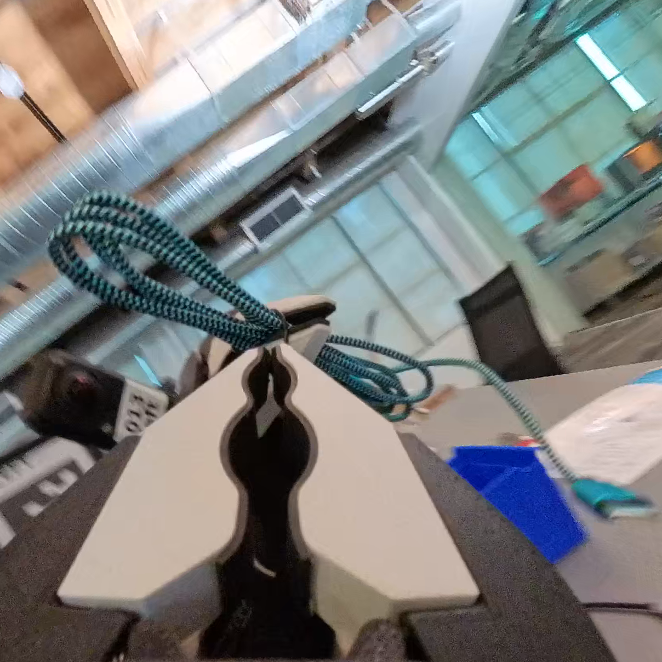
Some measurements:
The flat teal connector at pixel x=610, y=500 is how far from the camera, in m? Answer in JSON.
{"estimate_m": 0.483}
farther from camera: pixel x=64, y=20 or the blue bin at pixel x=524, y=499? Answer in JSON.
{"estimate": "pixel x=64, y=20"}
Range to pixel x=56, y=205, in m? Answer in JSON.
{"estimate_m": 2.614}
what is distance of pixel x=313, y=651 to the camera
Report lengths in m. Answer in JSON.
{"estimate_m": 0.211}
How far is pixel x=491, y=570 from me, looking through this camera, in m? Answer in JSON.
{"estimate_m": 0.067}
the camera and pixel x=472, y=66 more than 8 metres apart? Answer in JSON.
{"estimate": false}
depth of pixel x=540, y=282
Report lengths in m. Answer in JSON.
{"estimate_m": 5.395}
Would you say pixel x=385, y=492 lies more than 0.03 metres from where the camera is? Answer in JSON.
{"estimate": true}
